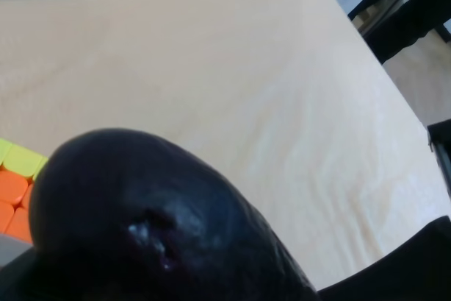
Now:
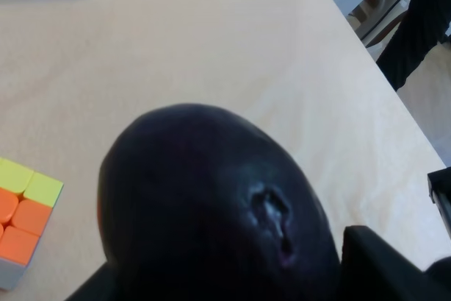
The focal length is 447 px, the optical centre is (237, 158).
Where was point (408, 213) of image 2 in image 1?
[408, 204]
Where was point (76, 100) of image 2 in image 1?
[82, 93]
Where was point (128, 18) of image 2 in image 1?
[132, 15]
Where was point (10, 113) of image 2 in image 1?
[19, 105]
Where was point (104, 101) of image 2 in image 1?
[109, 94]
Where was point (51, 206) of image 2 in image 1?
hidden
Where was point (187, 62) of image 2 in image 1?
[189, 57]
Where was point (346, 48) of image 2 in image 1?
[346, 44]
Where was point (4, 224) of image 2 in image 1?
[14, 205]
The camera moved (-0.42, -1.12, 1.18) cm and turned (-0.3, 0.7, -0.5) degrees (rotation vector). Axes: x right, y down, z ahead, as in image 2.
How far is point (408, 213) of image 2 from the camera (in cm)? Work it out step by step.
Same point in image 1: (408, 204)
Lens distortion: small
With the camera's turn undone = (408, 204) rotated by (0.3, -0.7, 0.5) degrees = (401, 203)
Shift in y = 203 - 213 = -10 px
Pixels from centre = 203 - 158 = 45 px
Depth = (focal length * move down - pixels from centre * move ahead) / shift = (447 * (-1.12) - 45 * 1.18) / (-10) = (-500.64 - 53.1) / (-10) = -553.74 / (-10) = 55.4 cm
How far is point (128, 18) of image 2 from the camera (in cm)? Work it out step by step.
Same point in image 1: (132, 15)
Lens distortion: small
With the camera's turn undone = (132, 15) rotated by (0.3, -0.7, 0.5) degrees = (127, 11)
Shift in y = 11 - 18 = -7 px, too small to triangulate
Estimated depth: about 44.7 cm
